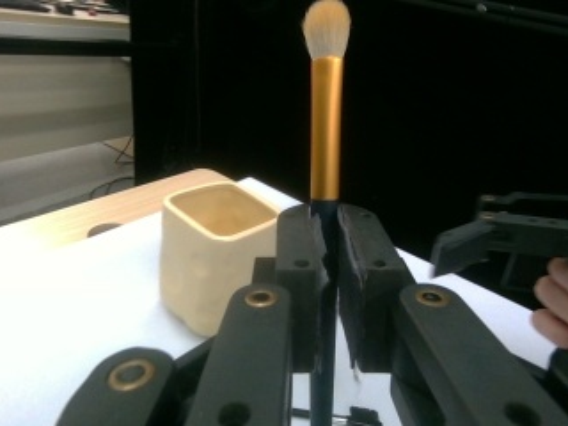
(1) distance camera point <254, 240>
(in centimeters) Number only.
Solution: 30
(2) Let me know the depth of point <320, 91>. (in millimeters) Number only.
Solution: 93
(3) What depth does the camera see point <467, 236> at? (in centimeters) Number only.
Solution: 20
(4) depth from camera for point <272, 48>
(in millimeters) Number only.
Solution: 1251
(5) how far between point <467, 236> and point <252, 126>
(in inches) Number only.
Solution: 49
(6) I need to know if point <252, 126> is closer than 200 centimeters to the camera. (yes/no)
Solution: Yes.
